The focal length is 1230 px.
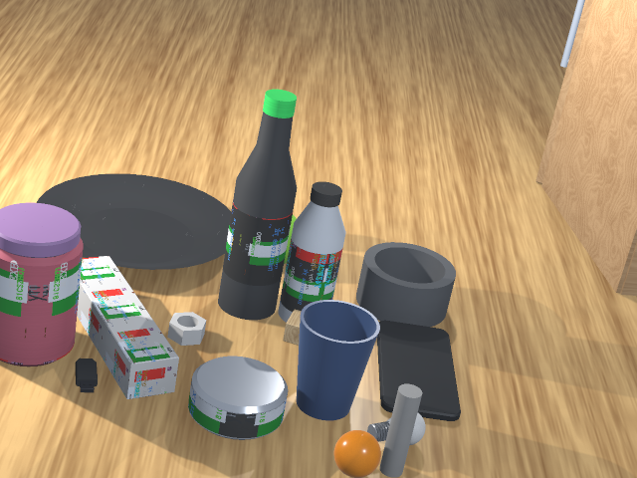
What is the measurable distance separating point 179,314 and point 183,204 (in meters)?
0.247

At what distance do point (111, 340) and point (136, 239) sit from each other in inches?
9.82

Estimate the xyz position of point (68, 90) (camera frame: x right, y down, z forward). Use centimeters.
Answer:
(-34.4, -20.4, 168.5)

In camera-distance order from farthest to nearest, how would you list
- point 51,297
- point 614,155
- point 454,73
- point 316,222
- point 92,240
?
1. point 454,73
2. point 614,155
3. point 92,240
4. point 316,222
5. point 51,297

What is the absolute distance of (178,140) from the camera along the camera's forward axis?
159.6 centimetres

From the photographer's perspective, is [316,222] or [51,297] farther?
[316,222]

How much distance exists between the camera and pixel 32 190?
140.3 cm

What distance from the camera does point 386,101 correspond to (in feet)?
6.092

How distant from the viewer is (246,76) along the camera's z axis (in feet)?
6.070

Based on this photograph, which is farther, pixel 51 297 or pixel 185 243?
pixel 185 243

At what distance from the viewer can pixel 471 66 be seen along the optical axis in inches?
81.69

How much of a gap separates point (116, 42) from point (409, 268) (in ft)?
2.502

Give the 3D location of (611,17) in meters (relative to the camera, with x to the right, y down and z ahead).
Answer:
(0.356, -0.269, 1.489)

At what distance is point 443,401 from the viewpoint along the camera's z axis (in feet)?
3.761

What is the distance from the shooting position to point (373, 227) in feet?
4.811

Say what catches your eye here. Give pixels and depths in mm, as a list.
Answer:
- jar (38, 283): 1054 mm
- ball (357, 453): 1014 mm

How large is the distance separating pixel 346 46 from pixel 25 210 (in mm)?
1060

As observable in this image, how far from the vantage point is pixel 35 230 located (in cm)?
105.9
